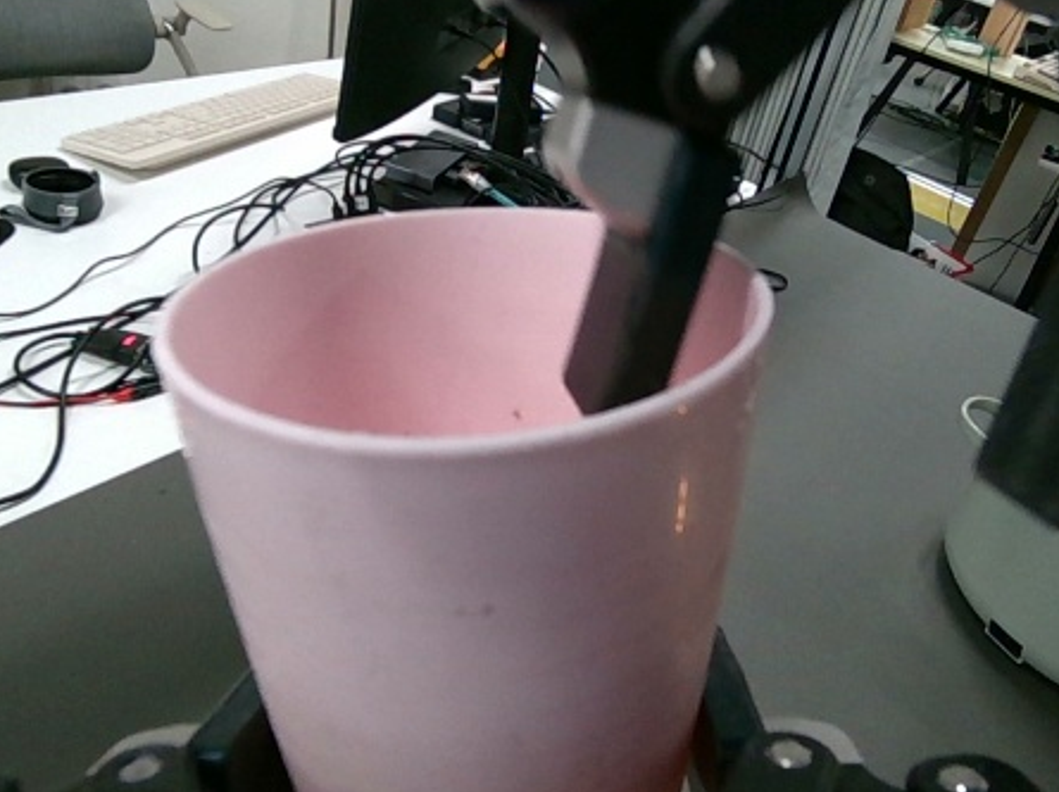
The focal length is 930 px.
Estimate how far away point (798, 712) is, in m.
0.62
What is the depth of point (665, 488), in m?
0.09
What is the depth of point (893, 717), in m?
0.63
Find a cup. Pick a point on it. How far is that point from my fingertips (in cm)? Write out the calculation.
Where the fingertips would meet: at (504, 707), depth ≈ 16.4 cm
Cup: at (470, 588), depth ≈ 8.6 cm
Forward = object depth - fingertip depth = 8.6 - 16.4 = -7.8 cm
Right of the fingertips ≈ 0.2 cm
Down from the fingertips ≈ -4.1 cm
Straight-line distance = sqrt(forward^2 + right^2 + down^2) = sqrt((-7.8)^2 + 0.2^2 + (-4.1)^2) = 8.8 cm
